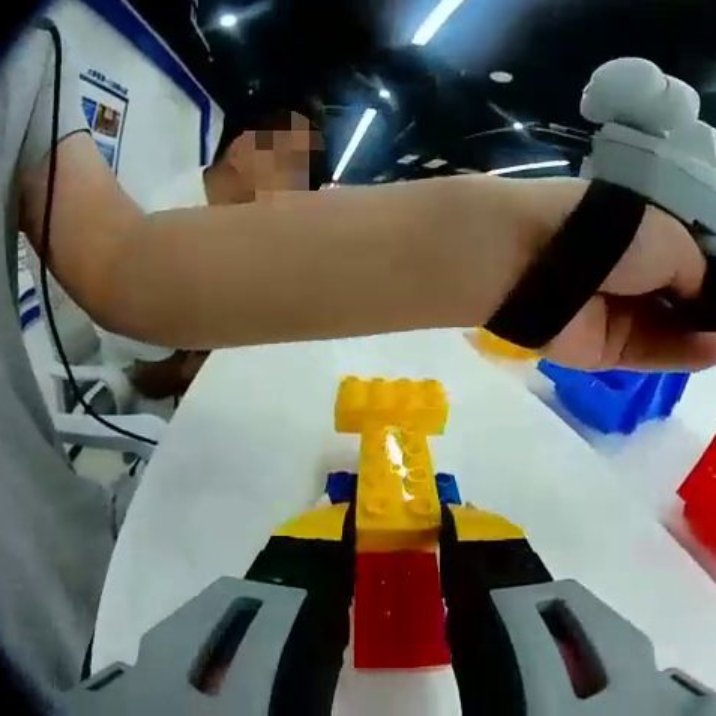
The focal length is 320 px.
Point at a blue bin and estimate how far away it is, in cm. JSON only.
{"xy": [611, 401], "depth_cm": 23.2}
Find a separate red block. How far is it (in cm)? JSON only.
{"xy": [398, 599], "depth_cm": 8.4}
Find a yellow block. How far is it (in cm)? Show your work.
Pixel: (409, 404)
Edges: (335, 405), (446, 405)
Size in pixels = 446 − 335 = 111 px
Physical size ≈ 6.1 cm
Distance from the camera = focal length × physical size ÷ size in pixels = 320 × 6.1 ÷ 111 = 17.6 cm
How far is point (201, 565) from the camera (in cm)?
11.6
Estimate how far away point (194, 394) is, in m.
0.266
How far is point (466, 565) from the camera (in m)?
0.070
